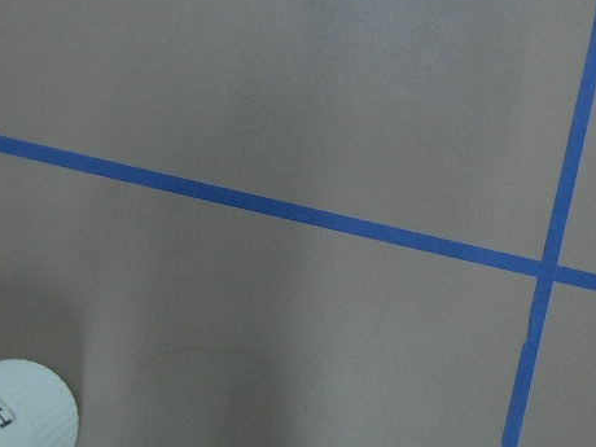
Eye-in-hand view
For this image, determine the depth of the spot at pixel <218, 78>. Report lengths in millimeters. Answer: 364 mm
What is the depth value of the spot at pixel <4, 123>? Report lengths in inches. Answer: 14.6 in
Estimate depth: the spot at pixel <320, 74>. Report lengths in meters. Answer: 0.360 m
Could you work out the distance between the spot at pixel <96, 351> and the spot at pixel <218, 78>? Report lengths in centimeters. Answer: 17.9 cm
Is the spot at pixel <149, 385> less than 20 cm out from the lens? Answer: No
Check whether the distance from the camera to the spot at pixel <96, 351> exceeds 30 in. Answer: No
